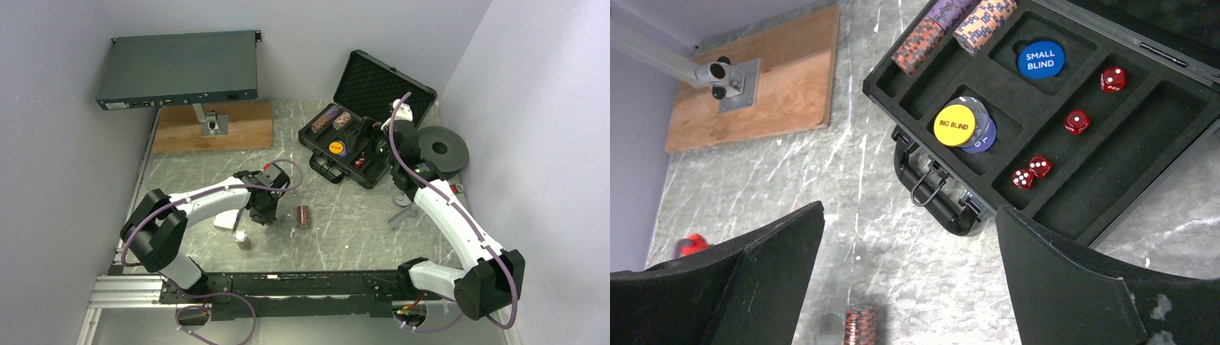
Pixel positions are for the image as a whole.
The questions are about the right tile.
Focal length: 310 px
> I want the one farther from the camera, point (767, 299) or the small metal base plate seen at (749, 88).
[a] the small metal base plate seen at (749, 88)
[b] point (767, 299)
[a] the small metal base plate seen at (749, 88)
> Find the distance between point (1012, 141) and the camera.
[a] 31.8 centimetres
[b] 16.5 centimetres
[a] 31.8 centimetres
> Between point (1012, 141) and the small metal base plate seen at (749, 88), how far is it?
[a] 78.3 centimetres
[b] 121.1 centimetres
[c] 50.7 centimetres
[d] 187.3 centimetres
[c] 50.7 centimetres
> Of point (814, 149) and point (1122, 35), which lies nearer to the camera?
[a] point (1122, 35)
[b] point (814, 149)
[a] point (1122, 35)
> Find the distance between point (737, 55) and the camera.
[a] 62.7 centimetres
[b] 42.9 centimetres
[a] 62.7 centimetres
> Can you tell how far point (936, 162) is from the camera?
[a] 35.2 centimetres
[b] 50.7 centimetres
[a] 35.2 centimetres
> What's the camera's distance to point (849, 326)?
[a] 21.0 centimetres
[b] 36.8 centimetres
[b] 36.8 centimetres
> how far point (1122, 35) from point (849, 326)
[a] 95.5 centimetres
[b] 63.8 centimetres
[c] 28.5 centimetres
[d] 42.6 centimetres
[d] 42.6 centimetres
